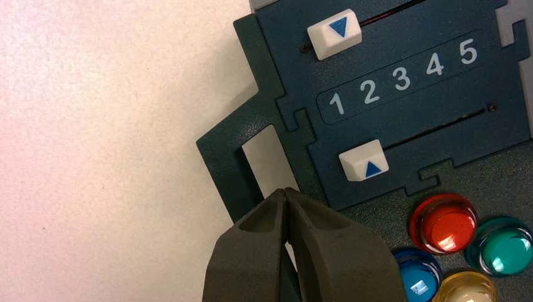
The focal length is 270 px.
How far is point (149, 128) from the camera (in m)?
0.20
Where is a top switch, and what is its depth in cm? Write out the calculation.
Location: (335, 34)
Edges: (312, 44), (358, 23)
Apparent span = sqrt((358 - 312)^2 + (44 - 23)^2) = 51 px
Actual span: about 1.8 cm
Distance = focal length * actual span / apparent span = 270 * 1.8 / 51 = 9.5 cm
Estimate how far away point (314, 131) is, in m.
0.12
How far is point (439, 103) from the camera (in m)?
0.12
